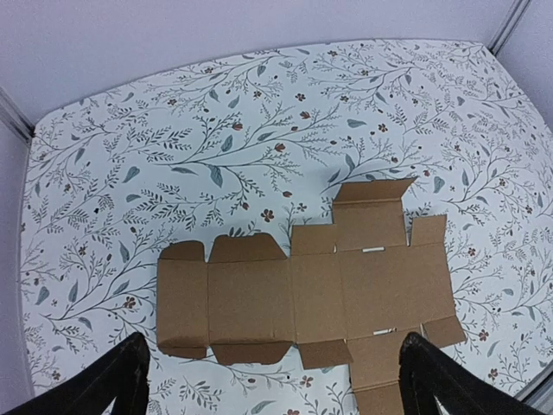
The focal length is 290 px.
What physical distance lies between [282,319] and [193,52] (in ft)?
1.519

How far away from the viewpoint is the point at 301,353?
29.4 cm

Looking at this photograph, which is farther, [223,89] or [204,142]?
[223,89]

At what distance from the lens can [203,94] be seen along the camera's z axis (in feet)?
1.507

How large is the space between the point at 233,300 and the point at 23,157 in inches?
18.88

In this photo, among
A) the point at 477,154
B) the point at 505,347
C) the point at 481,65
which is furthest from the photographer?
the point at 481,65

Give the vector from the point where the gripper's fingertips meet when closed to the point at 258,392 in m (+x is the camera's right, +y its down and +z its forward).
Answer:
(-0.018, 0.163, 0.194)

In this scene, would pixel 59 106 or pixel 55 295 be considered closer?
pixel 55 295

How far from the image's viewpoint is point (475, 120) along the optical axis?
1.518ft

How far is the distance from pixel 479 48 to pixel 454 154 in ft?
1.430

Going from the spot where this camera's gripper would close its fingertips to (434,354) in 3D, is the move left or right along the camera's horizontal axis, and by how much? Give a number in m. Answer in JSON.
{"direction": "right", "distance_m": 0.049}

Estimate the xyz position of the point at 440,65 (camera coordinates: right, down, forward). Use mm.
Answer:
(363, -300, 524)

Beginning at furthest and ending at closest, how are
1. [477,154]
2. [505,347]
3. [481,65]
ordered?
[481,65]
[477,154]
[505,347]

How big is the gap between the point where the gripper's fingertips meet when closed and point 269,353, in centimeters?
22.0

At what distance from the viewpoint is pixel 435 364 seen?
2.72 inches

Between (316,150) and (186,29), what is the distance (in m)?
0.304

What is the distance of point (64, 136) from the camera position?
16.74 inches

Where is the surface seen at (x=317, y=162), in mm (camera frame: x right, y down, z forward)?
(61, -58, 410)

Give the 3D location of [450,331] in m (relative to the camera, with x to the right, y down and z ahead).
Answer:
(0.226, 0.165, 0.306)

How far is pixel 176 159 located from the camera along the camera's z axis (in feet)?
1.335

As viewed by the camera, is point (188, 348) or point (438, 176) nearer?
point (188, 348)

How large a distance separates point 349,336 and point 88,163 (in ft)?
1.480

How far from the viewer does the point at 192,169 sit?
40.0 cm

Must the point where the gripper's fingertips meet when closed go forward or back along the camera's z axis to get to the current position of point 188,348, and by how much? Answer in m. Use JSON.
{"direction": "forward", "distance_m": 0.206}

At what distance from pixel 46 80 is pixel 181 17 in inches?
10.91

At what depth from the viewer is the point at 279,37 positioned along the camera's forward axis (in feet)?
1.639

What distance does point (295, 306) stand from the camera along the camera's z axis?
0.328 meters
